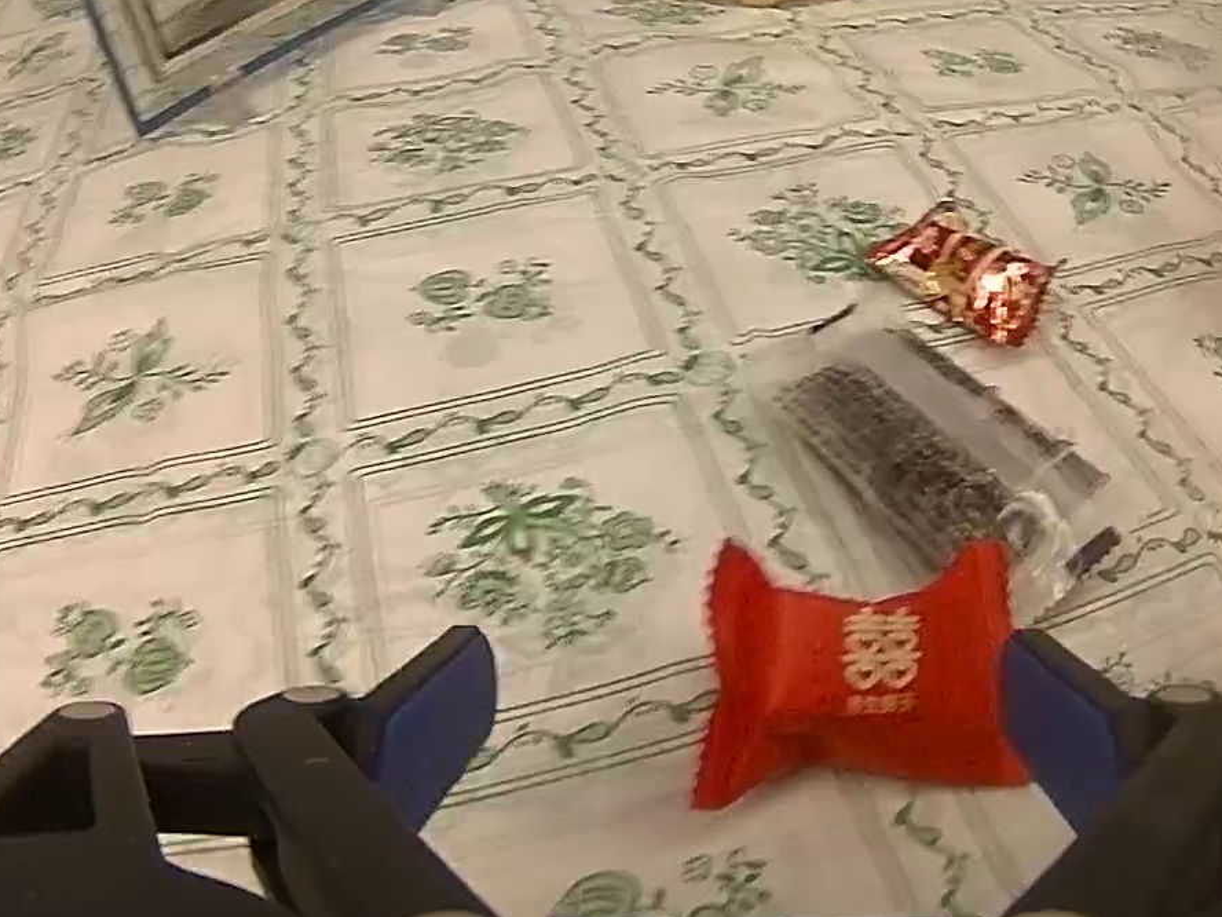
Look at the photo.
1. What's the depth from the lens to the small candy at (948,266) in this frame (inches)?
10.8 in
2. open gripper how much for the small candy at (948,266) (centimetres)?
2.3 cm
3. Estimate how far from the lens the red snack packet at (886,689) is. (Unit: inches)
6.7 in
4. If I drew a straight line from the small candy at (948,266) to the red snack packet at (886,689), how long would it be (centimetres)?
13.9 cm
